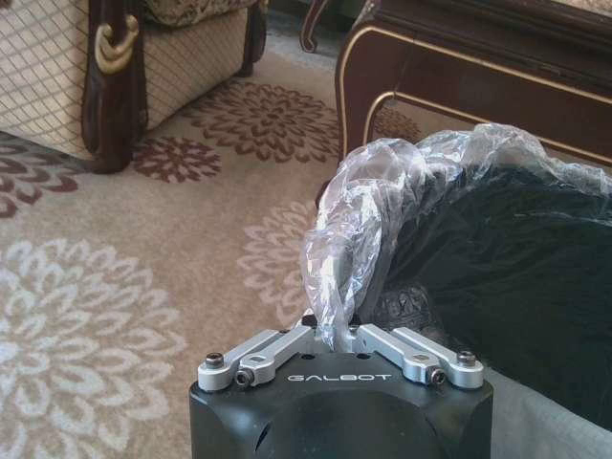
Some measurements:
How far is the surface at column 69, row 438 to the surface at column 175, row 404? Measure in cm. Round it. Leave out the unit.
12
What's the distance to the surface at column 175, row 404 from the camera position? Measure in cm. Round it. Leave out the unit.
50
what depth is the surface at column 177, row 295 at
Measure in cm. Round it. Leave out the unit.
64
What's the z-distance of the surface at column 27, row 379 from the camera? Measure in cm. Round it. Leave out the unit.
49
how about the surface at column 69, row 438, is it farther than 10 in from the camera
yes
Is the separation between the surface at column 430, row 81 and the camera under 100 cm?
yes
